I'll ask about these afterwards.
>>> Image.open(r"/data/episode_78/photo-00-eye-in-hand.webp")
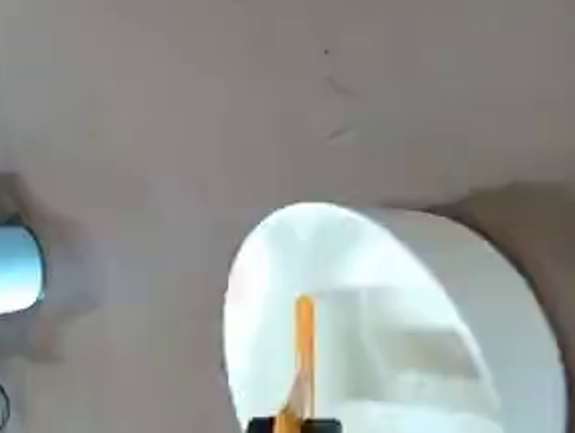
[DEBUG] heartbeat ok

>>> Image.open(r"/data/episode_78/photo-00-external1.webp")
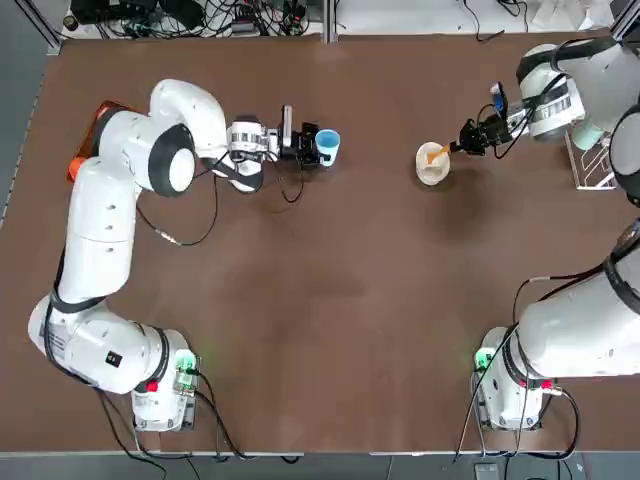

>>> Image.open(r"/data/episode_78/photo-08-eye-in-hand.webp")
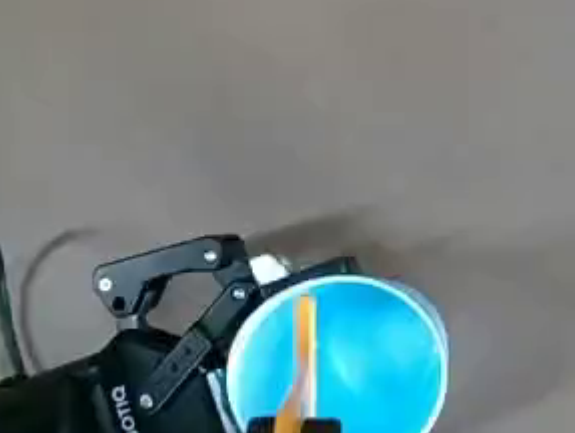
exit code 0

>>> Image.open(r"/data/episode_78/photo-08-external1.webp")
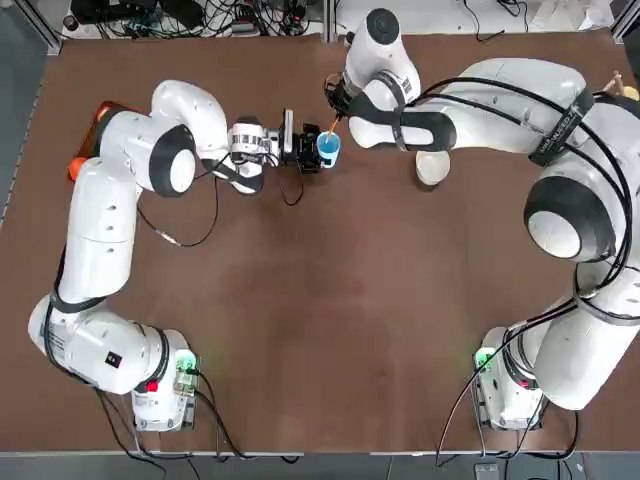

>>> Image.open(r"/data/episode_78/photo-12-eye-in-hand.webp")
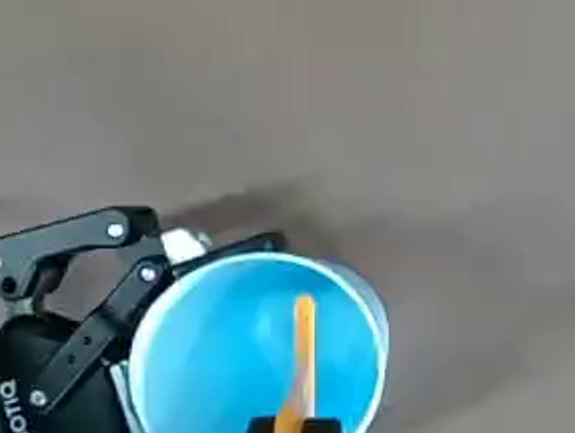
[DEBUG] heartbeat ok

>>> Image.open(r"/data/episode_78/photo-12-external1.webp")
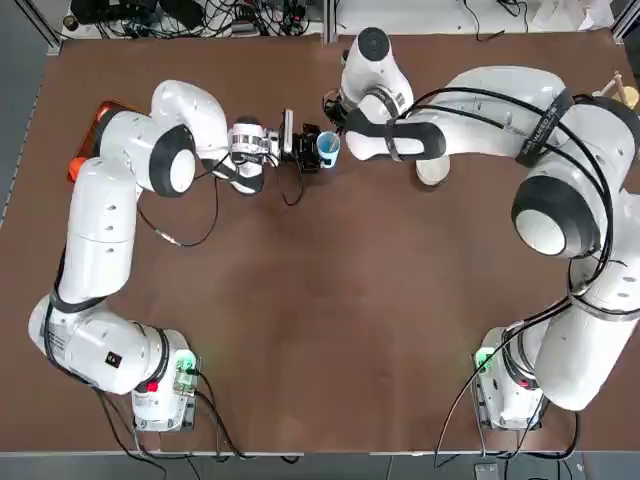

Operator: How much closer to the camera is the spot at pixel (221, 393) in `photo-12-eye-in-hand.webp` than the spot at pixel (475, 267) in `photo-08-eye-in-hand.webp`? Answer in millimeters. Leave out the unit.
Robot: 70
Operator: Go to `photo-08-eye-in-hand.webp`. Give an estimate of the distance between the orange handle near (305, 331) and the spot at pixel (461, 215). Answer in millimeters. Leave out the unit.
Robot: 187
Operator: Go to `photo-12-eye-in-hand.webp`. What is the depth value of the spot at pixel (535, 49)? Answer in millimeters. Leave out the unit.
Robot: 291
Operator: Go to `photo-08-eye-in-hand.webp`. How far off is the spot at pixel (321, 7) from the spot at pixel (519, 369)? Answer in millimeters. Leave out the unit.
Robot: 190
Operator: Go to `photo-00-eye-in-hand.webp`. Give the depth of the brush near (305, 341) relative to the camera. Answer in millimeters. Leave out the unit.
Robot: 170
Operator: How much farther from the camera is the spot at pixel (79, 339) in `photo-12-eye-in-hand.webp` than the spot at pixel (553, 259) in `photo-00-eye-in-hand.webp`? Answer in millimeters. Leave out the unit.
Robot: 54
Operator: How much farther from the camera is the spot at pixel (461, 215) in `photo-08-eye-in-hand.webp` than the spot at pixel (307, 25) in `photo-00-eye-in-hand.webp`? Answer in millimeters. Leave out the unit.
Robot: 64
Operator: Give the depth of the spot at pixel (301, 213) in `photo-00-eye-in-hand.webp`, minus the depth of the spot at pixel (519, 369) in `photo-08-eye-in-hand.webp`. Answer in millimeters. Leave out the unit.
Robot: -107
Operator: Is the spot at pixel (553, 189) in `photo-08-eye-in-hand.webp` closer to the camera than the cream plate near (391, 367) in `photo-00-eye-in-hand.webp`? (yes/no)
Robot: no
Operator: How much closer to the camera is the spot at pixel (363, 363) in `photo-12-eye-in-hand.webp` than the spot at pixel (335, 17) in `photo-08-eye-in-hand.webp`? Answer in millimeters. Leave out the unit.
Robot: 127
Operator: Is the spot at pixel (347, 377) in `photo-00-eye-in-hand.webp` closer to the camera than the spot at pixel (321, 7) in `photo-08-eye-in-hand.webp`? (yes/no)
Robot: yes
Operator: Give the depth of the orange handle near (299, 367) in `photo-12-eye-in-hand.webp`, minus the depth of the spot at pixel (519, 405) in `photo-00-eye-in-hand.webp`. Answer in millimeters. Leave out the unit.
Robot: -25
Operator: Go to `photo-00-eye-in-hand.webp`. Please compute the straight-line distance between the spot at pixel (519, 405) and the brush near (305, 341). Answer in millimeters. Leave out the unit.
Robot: 61
